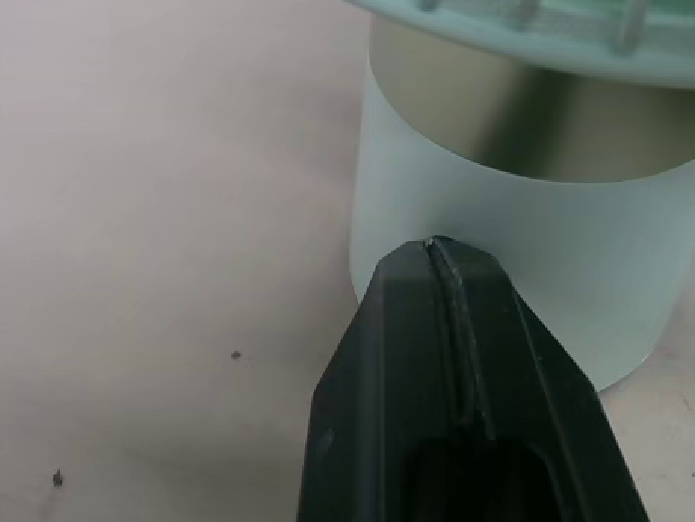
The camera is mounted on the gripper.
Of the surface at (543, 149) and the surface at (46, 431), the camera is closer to the surface at (543, 149).
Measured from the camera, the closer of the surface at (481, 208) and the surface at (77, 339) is the surface at (481, 208).
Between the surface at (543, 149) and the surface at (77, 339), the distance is 10.8 centimetres.
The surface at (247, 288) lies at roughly 14.5 centimetres from the camera.
